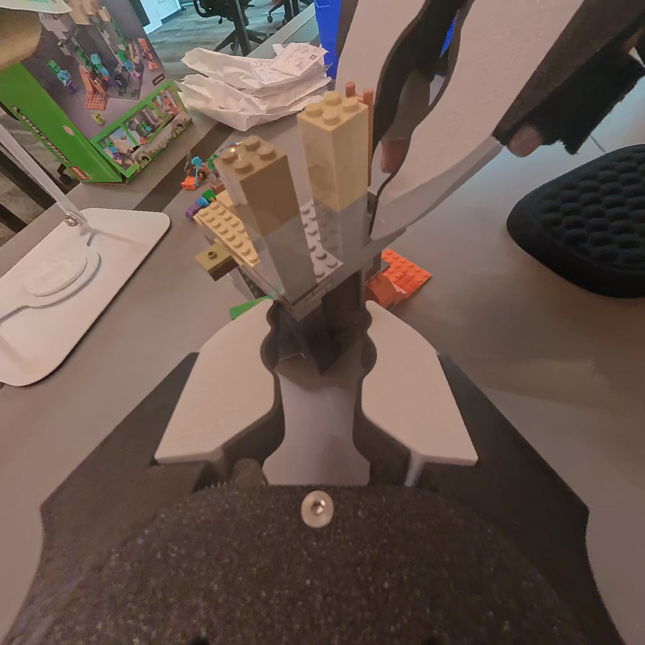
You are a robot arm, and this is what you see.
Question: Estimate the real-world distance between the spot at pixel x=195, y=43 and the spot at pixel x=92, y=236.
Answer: ~4.719 meters

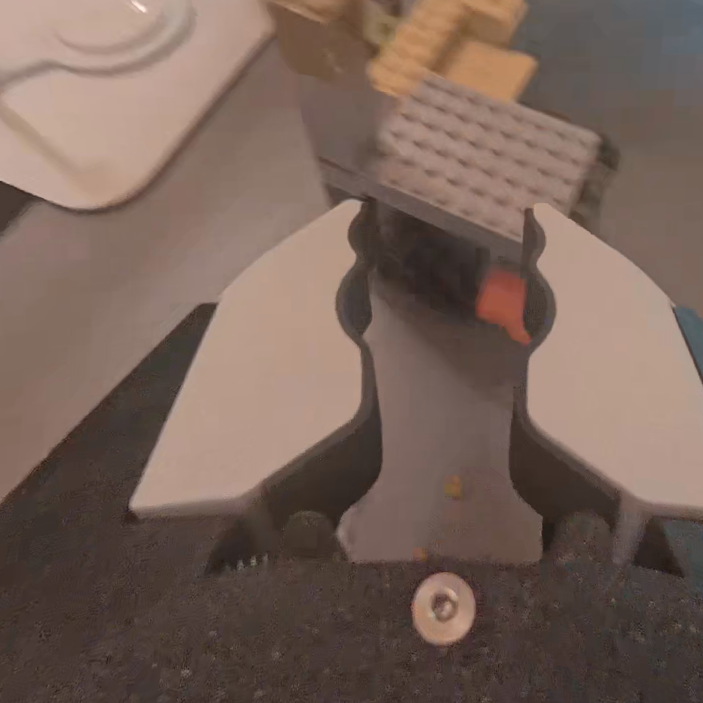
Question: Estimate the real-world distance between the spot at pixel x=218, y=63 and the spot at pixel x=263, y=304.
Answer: ~0.259 meters

